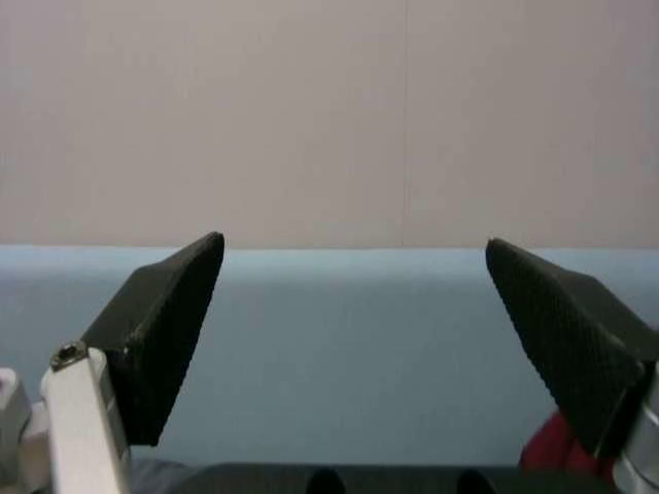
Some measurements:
Q1. Checking: how far is point 594,384 from my camera right now?
A1. I'd estimate 3.1 inches.

Q2. Point 132,312 — depth?
A2. Maybe 3.3 inches.

Q3. depth from camera for point 210,244
A3. Roughly 4.4 inches.

Q4. I need the actual distance from point 132,312 to point 210,244, not the on-screen one.
A4. Looks like 1.3 inches.

Q5. Estimate how far point 175,322 lies from point 561,314 in the physical scene.
A5. My estimate is 4.0 inches.

Q6. How far off is point 561,314 from whoever took this picture?
A6. Point 561,314 sits about 3.4 inches away.

Q7. What's the depth to point 175,322?
A7. I'd estimate 3.5 inches.

